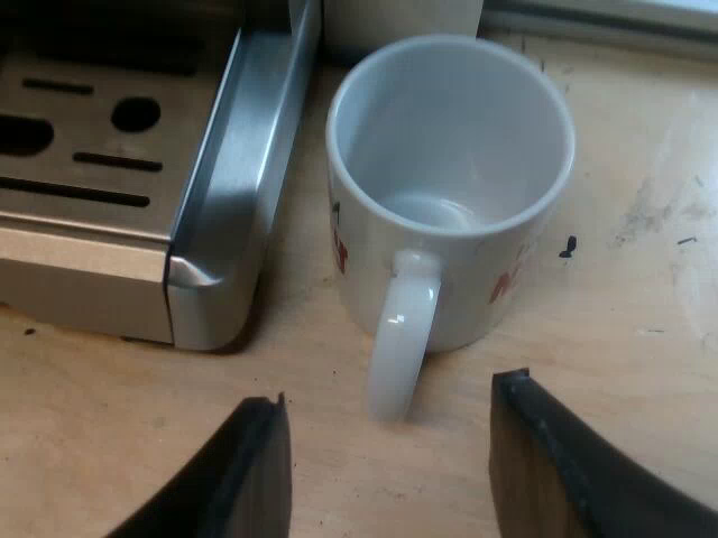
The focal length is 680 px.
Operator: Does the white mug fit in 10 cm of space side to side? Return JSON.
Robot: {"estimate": true}
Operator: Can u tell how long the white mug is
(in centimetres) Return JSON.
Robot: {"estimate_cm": 12.1}
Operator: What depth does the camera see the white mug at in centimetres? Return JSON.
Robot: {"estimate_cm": 30.4}
